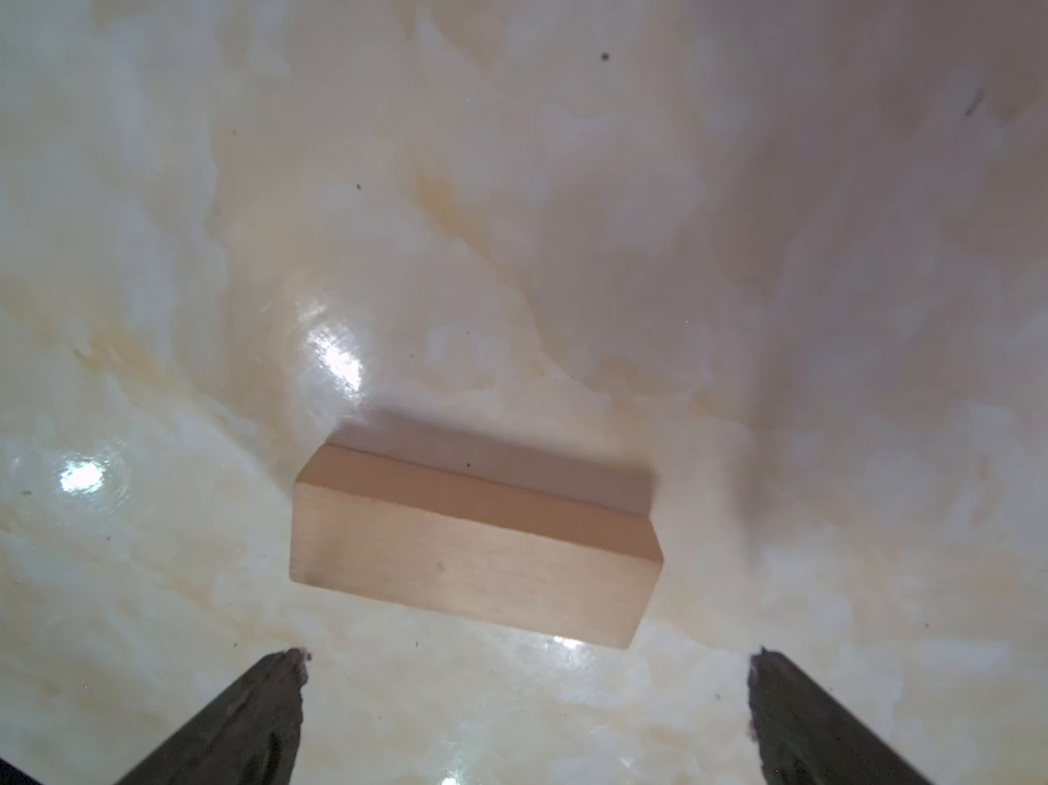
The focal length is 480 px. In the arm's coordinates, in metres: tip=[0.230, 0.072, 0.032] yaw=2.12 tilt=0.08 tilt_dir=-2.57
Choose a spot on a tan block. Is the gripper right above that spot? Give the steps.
Tan block: pixel (478, 550)
Spot straight below the gripper: (515, 642)
Error right in the picture ~ -0.007 m
Error up in the picture ~ 0.023 m
Picture right, in the arm's axes = (cos(yaw), sin(yaw)) = (cos(2.12), sin(2.12)) = (-0.522, 0.853)
Picture up, in the arm's axes = (-sin(yaw), cos(yaw)) = (-0.853, -0.522)
Move = error right * picture right + error up * picture up = -0.007 * (-0.522, 0.853) + 0.023 * (-0.853, -0.522) = (-0.016, -0.018) m
New position = tip + move = (0.230, 0.072) + (-0.016, -0.018) = (0.214, 0.054) m
Distance to move = sqrt((-0.016)**2 + (-0.018)**2) = 0.024 m
Lined up (within 0.02 m)? 0.024 >= 0.02, so no
